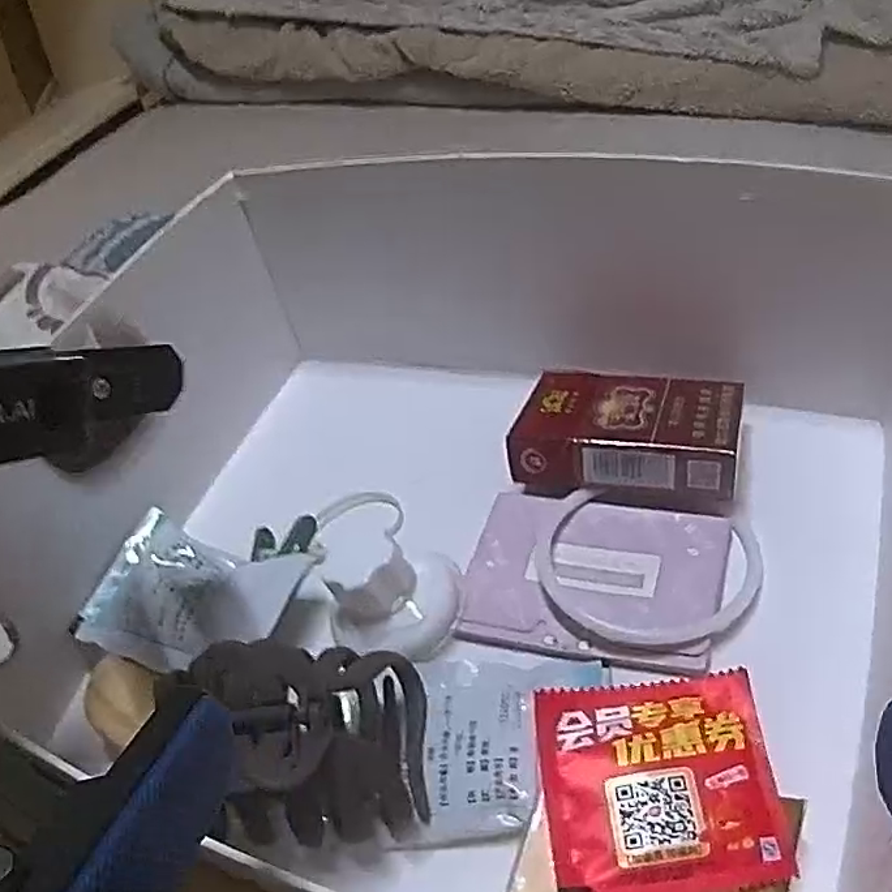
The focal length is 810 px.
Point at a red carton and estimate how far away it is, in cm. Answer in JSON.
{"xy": [650, 440], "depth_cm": 30.1}
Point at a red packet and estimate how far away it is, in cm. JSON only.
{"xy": [664, 805], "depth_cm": 19.8}
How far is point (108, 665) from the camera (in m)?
0.27
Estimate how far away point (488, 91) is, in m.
0.69
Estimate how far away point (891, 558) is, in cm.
26.4
